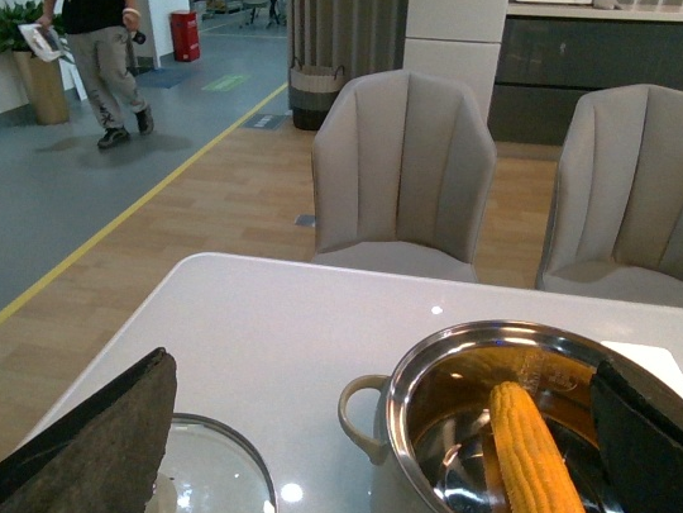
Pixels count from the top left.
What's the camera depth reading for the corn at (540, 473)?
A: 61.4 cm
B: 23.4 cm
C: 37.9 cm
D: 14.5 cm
C

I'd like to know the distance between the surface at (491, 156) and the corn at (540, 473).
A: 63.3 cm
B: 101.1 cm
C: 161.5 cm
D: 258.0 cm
B

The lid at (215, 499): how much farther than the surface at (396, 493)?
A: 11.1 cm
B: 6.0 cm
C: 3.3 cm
A

